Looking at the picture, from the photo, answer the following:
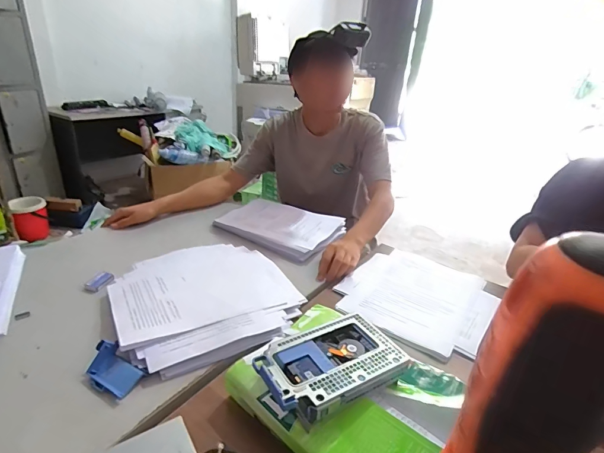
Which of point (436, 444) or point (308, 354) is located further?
point (308, 354)

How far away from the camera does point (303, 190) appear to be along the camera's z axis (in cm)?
129.6

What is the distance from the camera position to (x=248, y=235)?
969mm

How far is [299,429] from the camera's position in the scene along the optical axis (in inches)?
17.44

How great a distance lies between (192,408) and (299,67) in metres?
0.977

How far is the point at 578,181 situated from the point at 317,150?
708mm

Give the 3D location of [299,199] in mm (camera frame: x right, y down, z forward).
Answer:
(-11, -96, 1306)

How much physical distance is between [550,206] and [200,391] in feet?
3.002

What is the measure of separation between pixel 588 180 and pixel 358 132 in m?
0.607

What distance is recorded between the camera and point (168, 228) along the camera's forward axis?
1.035 meters

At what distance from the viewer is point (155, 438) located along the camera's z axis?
40.1 centimetres

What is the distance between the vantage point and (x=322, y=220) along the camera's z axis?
1.060 m

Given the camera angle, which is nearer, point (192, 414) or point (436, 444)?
point (436, 444)

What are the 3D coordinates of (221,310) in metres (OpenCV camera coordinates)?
(-0.149, 0.154, 0.668)

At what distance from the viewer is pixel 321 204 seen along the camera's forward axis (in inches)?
50.74

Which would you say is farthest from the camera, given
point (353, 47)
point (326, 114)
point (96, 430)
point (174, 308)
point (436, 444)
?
point (326, 114)

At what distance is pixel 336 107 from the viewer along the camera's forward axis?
118.0 centimetres

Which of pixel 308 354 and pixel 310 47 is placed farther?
pixel 310 47

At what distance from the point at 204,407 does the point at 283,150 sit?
36.14 inches

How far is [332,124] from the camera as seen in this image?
1212 millimetres

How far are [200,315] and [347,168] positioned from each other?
76.2 cm

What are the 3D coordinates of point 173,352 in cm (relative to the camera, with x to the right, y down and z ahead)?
(-20.6, 20.0, 57.7)

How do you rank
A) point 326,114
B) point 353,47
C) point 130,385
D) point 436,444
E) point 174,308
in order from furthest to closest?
point 326,114
point 353,47
point 174,308
point 130,385
point 436,444
